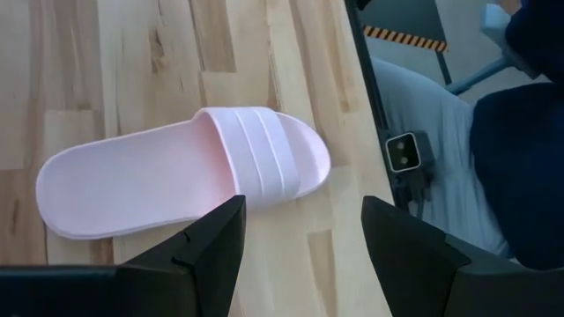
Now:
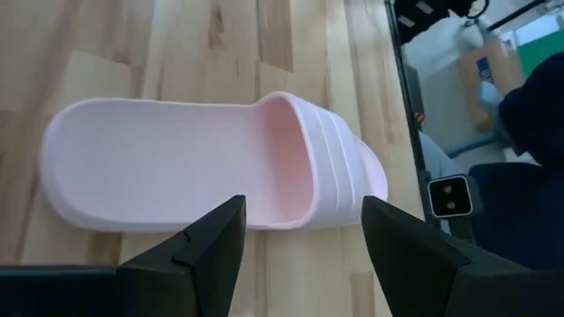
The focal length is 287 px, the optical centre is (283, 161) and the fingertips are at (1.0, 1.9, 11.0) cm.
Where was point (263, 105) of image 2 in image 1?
[197, 119]
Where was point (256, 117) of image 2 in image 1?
[194, 130]
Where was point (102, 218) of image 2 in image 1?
[91, 234]
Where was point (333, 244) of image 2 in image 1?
[289, 213]
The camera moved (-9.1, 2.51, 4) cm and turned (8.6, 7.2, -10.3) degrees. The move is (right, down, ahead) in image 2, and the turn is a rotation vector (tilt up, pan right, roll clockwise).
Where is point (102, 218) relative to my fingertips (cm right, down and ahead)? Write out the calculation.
In image 1: (91, 234)
Lens distortion: small
Without the rotation = (91, 234) rotated by (-8.6, -7.2, 10.3) degrees = (7, 247)
Disparity in x = 7 - 102 = -95 px
Pixels from centre = 7 - 283 = -276 px
Depth = (focal length * move right - pixels from centre * move ahead) / disparity = (287 * (-9.1) - (-276) * 4) / (-95) = (-2611.7 - (-1104)) / (-95) = -1507.7 / (-95) = 15.9 cm
Right of the camera ≈ -10.2 cm
Down from the camera ≈ 3.2 cm
From the fingertips = (right, down, depth) - fingertips = (-10.2, 3.2, 15.9) - (1.0, 1.9, 11.0) = (-11.2, 1.3, 4.9) cm
Between the fingers? no
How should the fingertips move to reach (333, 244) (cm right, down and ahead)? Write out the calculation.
In image 1: (289, 213)
Lens distortion: small
Without the rotation = (289, 213) rotated by (-8.6, -7.2, 10.3) degrees = (239, 256)
Disparity in x = 239 - 333 = -94 px
Pixels from centre = 239 - 283 = -44 px
Depth = (focal length * move right - pixels from centre * move ahead) / disparity = (287 * (-9.1) - (-44) * 4) / (-94) = (-2611.7 - (-176)) / (-94) = -2435.7 / (-94) = 25.9 cm
Right of the camera = (x - centre x) * depth / focal length = (333 - 283) * 25.9 / 287 = 4.5 cm
Down from the camera = (y - centre y) * depth / focal length = (244 - 161) * 25.9 / 287 = 7.5 cm
From the fingertips = (right, down, depth) - fingertips = (4.5, 7.5, 25.9) - (1.0, 1.9, 11.0) = (3.5, 5.6, 14.9) cm
Between the fingers? no
